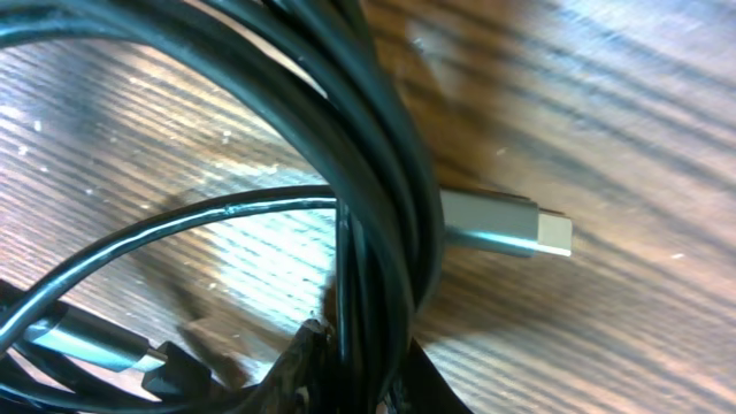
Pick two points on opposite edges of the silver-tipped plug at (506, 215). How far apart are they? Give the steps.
Real size ~ 1.2 cm
Endpoints: (501, 251), (510, 195)
Size in pixels = sqrt((510 - 501)**2 + (251 - 195)**2) = 57 px
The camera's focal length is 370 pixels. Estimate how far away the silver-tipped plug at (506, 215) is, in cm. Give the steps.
Depth = focal length * real size / size in pixels = 370 * 1.2 / 57 = 7.8 cm
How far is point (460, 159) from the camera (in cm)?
7.6
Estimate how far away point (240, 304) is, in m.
0.11
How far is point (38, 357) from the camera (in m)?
0.09
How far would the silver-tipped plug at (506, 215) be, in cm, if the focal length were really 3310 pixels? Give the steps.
Depth = focal length * real size / size in pixels = 3310 * 1.2 / 57 = 69.7 cm
